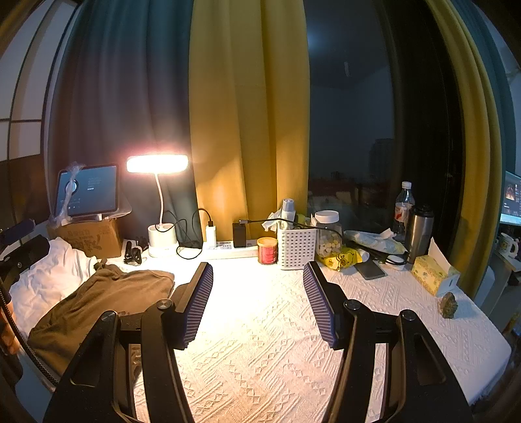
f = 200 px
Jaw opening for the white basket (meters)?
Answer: Approximately 0.096 metres.
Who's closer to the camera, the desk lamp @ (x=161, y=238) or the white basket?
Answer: The white basket, by the look of it.
